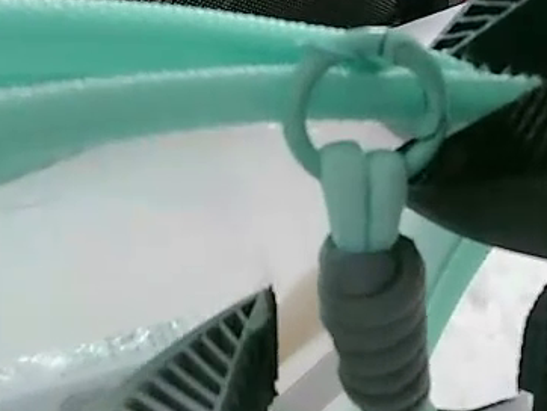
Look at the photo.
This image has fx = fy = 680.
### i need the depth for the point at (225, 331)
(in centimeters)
11.6 cm

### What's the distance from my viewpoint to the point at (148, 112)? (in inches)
3.7 in

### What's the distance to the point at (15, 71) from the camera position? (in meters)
0.090 m

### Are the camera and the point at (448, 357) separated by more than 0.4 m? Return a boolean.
false

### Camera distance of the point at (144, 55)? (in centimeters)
9.3 cm

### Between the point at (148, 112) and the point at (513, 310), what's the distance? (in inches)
9.3 in

